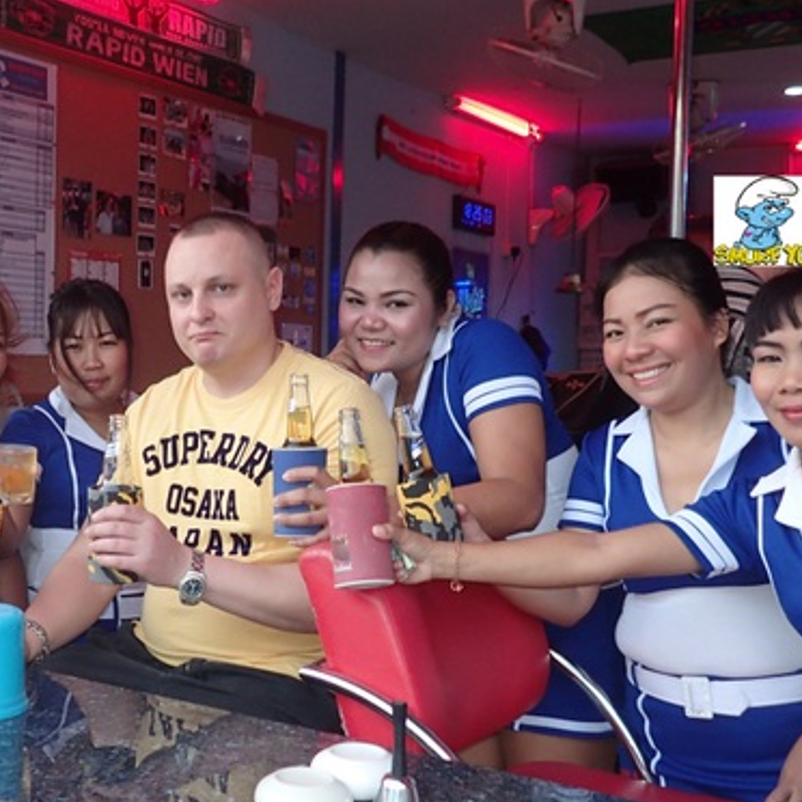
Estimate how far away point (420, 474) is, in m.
1.664
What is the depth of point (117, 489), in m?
1.654
